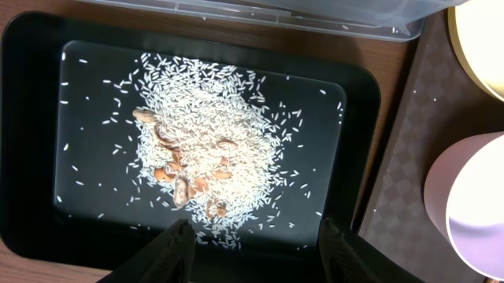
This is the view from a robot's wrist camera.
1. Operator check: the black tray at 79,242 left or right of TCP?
left
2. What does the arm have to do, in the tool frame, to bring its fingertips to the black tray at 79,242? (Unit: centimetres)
left 15.3, then down 10.6, then forward 9.0
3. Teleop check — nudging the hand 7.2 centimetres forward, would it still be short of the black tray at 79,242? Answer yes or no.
yes
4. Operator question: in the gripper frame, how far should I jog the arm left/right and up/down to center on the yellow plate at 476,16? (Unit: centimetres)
right 18.0, then up 7.3
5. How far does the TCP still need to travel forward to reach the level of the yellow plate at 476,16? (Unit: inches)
6.2
